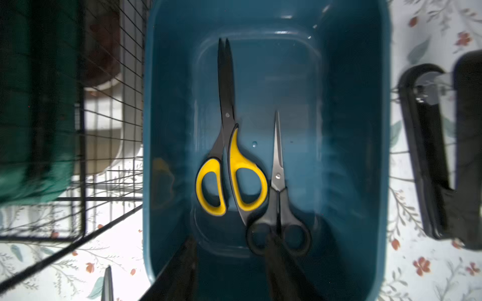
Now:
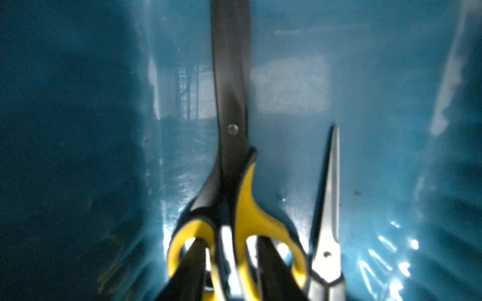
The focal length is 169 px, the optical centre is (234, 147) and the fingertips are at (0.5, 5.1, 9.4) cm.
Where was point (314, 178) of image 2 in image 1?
[268, 135]
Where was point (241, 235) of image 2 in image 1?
[232, 166]
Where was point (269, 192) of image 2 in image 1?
[247, 144]
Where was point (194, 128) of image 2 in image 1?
[211, 117]
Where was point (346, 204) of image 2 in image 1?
[286, 148]
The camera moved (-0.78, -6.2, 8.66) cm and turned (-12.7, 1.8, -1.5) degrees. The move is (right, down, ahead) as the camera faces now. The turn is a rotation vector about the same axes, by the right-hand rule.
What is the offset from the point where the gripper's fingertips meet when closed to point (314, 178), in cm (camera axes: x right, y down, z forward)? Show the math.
Same point in image 1: (268, 135)
Lens distortion: small
Without the rotation = (268, 135) rotated by (12.7, -1.8, 1.5) degrees = (265, 97)
Shift in y = 97 − 178 = -81 px
Pixels from centre = 97 − 147 = -50 px
Depth = (focal length × move down − pixels from centre × move ahead) / shift = (169 × (-6.2) − (-50) × 8.66) / (-81) = (-1047.8 − (-433)) / (-81) = -614.8 / (-81) = 7.6 cm
Right of the camera = (x − centre x) × depth / focal length = (314 − 234) × 7.6 / 169 = 3.6 cm
Down from the camera = (y − centre y) × depth / focal length = (178 − 147) × 7.6 / 169 = 1.4 cm
Offset = (right, down, depth) − fingertips = (3.6, 1.4, 7.6) − (0.5, 5.1, 9.4) = (3.1, -3.7, -1.8) cm
Between the fingers? no
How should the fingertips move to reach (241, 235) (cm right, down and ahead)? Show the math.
Same point in image 1: (232, 166)
Lens distortion: small
Without the rotation = (232, 166) rotated by (12.7, -1.8, 1.5) degrees = (227, 128)
Shift in y = 128 − 235 = -107 px
Pixels from centre = 128 − 147 = -19 px
Depth = (focal length × move down − pixels from centre × move ahead) / shift = (169 × (-6.2) − (-19) × 8.66) / (-107) = (-1047.8 − (-164.54)) / (-107) = -883.26 / (-107) = 8.3 cm
Right of the camera ≈ 0.4 cm
Down from the camera ≈ 4.0 cm
Offset = (right, down, depth) − fingertips = (0.4, 4.0, 8.3) − (0.5, 5.1, 9.4) = (-0.1, -1.1, -1.1) cm
Between the fingers? maybe
